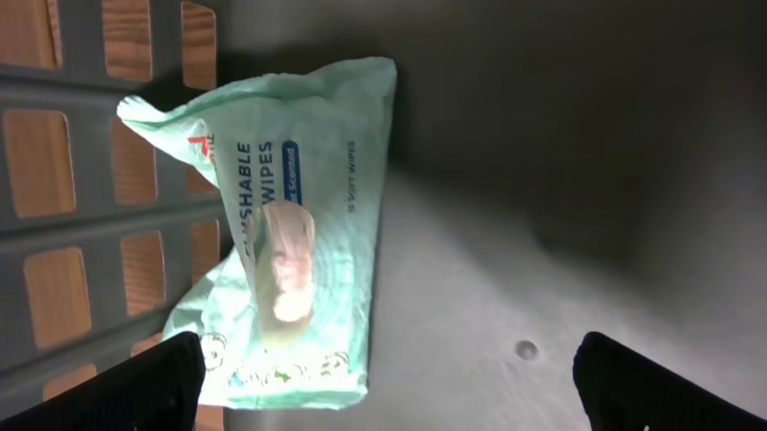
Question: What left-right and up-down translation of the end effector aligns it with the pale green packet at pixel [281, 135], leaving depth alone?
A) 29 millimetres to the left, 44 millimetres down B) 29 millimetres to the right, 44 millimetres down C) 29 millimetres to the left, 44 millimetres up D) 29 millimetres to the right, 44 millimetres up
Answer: C)

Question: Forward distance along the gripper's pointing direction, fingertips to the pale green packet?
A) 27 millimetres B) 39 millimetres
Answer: B)

